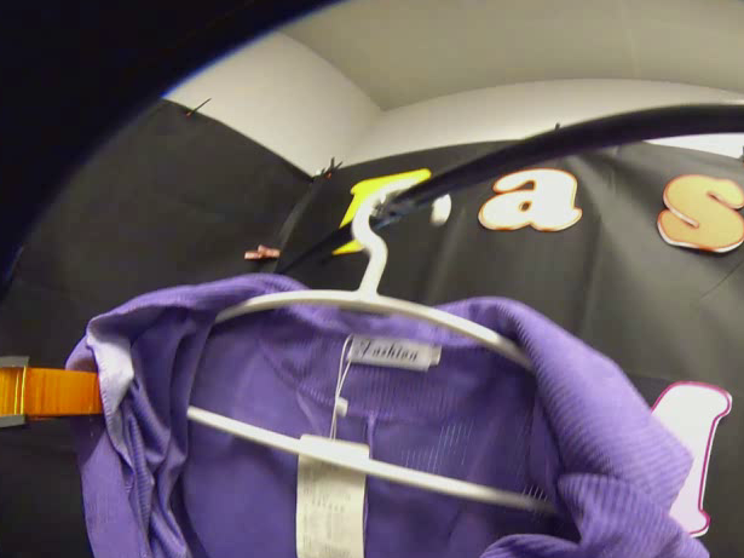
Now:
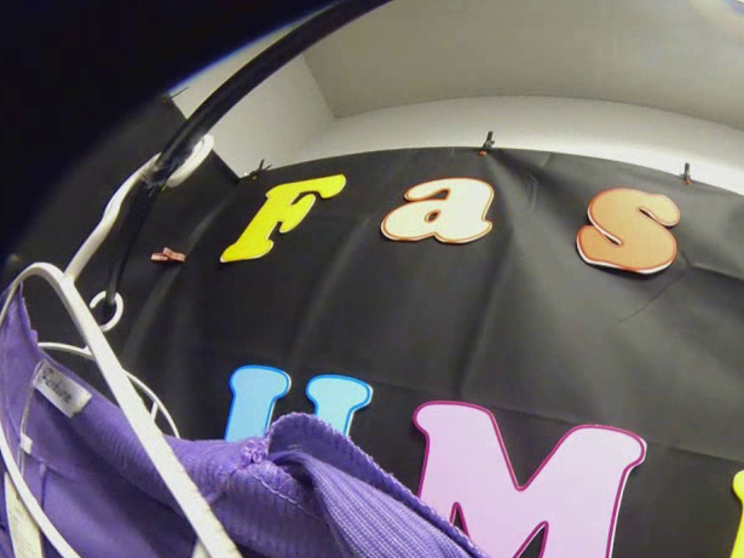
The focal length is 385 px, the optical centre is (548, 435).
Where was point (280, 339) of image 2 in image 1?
hidden
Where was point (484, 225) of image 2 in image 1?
[575, 213]
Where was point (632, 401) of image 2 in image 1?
[718, 362]
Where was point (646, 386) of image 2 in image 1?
[730, 351]
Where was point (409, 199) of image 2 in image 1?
[498, 190]
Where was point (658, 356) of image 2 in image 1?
[738, 325]
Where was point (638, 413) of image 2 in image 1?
[723, 372]
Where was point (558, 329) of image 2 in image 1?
[652, 304]
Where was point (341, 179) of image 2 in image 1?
[424, 174]
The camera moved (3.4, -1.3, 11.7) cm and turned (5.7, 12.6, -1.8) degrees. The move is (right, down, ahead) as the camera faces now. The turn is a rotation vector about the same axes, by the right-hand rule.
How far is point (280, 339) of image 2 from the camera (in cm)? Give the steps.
In image 1: hidden, so can't triangulate
Estimated depth ≈ 56.4 cm
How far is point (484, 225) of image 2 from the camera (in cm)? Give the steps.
In image 1: (575, 213)
Lens distortion: too large to triangulate
Estimated depth ≈ 61.8 cm
